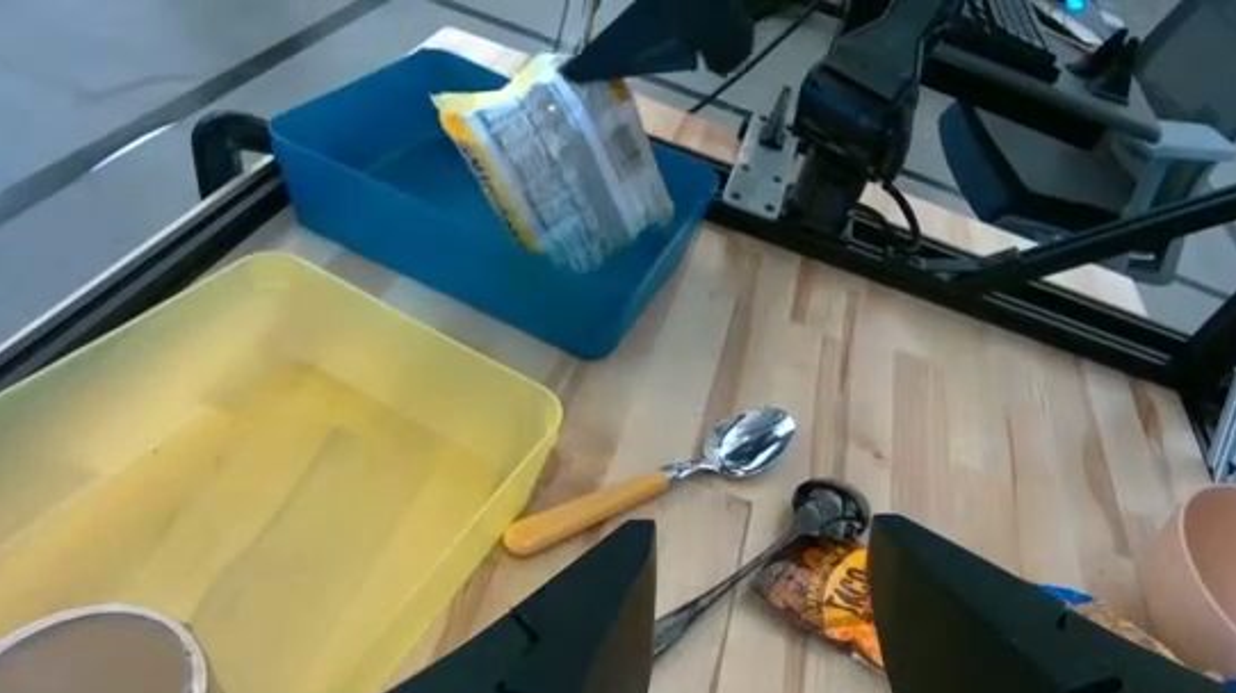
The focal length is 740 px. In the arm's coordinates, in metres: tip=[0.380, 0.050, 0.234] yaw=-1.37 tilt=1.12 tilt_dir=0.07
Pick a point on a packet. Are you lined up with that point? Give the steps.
Packet: at (557, 156)
Going straight down, the gripper lands: below the picture
Error right in the picture ≈ -0.060 m
Error up in the picture ≈ 0.341 m
Picture right, in the arm's axes = (cos(yaw), sin(yaw)) = (cos(-1.37), sin(-1.37)) = (0.199, -0.980)
Picture up, in the arm's axes = (-sin(yaw), cos(yaw)) = (0.980, 0.199)
Move = error right · picture right + error up · picture up = -0.060 · (0.199, -0.980) + 0.341 · (0.980, 0.199) = (0.322, 0.127) m
Goal = tip + move = (0.380, 0.050) + (0.322, 0.127) = (0.702, 0.177) m
Length of the move = √(0.322² + 0.127²) = 0.346 m
Lined up (within 0.02 m)? 0.346 ≥ 0.02, so no
